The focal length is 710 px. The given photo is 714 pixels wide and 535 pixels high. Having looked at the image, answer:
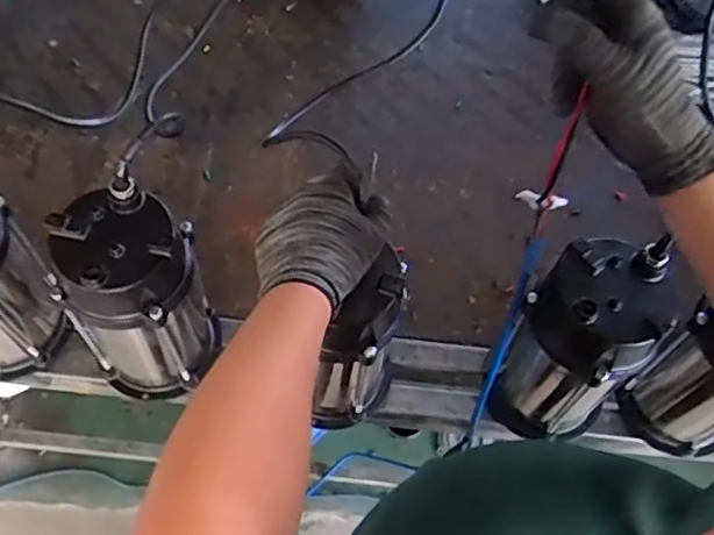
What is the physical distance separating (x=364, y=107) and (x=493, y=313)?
14.90 inches

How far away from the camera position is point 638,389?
81.3 cm

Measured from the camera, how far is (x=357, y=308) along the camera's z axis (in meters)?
0.617

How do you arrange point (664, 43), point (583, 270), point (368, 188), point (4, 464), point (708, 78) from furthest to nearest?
point (4, 464), point (708, 78), point (368, 188), point (583, 270), point (664, 43)

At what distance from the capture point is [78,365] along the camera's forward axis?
0.833 metres

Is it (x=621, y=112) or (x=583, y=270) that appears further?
(x=583, y=270)

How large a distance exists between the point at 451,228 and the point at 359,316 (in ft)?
1.203

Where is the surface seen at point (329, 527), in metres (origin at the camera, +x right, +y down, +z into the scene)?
(-0.058, 0.556, 1.515)

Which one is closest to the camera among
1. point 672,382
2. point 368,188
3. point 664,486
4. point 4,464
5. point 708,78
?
point 664,486

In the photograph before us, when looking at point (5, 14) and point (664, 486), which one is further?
point (5, 14)

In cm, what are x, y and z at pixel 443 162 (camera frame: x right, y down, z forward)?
(12.2, -14.9, 100.0)

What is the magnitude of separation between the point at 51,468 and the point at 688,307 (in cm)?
132.7

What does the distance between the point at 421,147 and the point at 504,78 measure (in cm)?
16.3

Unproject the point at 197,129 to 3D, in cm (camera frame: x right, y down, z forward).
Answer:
(-22.9, -19.7, 101.2)

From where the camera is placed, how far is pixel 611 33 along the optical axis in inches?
19.30

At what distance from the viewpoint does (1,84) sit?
1035 millimetres

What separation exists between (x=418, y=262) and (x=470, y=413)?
209mm

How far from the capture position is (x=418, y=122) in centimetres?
104.9

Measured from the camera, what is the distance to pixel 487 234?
939 millimetres

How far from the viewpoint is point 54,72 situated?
1.051m

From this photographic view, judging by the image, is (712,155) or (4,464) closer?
(712,155)

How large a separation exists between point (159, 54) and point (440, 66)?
1.394 ft

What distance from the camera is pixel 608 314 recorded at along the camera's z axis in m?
0.621
